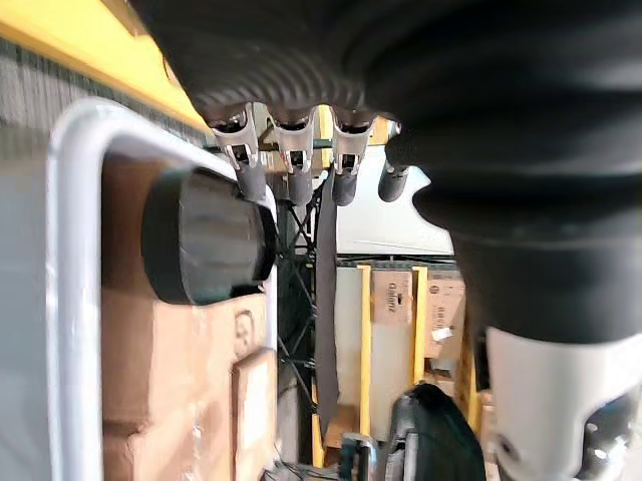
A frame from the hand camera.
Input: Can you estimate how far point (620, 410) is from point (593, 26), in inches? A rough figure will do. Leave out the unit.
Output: 3
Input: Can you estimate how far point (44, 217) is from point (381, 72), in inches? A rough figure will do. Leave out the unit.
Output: 8
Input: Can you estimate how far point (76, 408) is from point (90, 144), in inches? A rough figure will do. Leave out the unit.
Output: 6
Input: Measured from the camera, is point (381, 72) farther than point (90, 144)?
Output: No.
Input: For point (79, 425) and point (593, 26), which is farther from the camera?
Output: point (79, 425)
